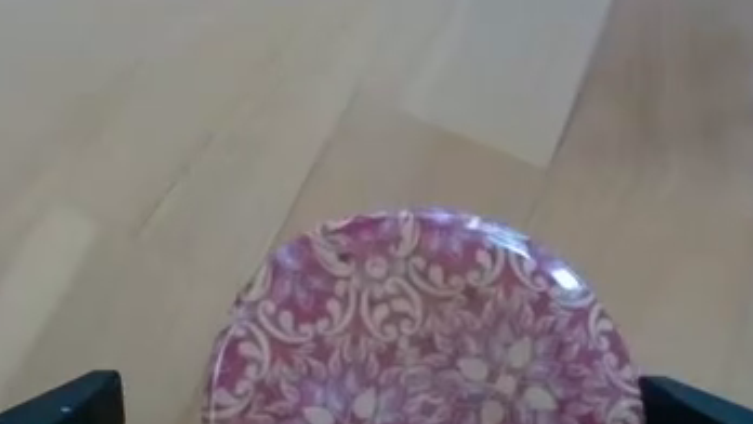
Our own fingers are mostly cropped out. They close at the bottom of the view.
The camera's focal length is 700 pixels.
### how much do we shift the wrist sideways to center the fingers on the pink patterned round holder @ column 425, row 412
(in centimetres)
right by 0.6

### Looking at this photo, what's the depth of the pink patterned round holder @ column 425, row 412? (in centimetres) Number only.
10.1

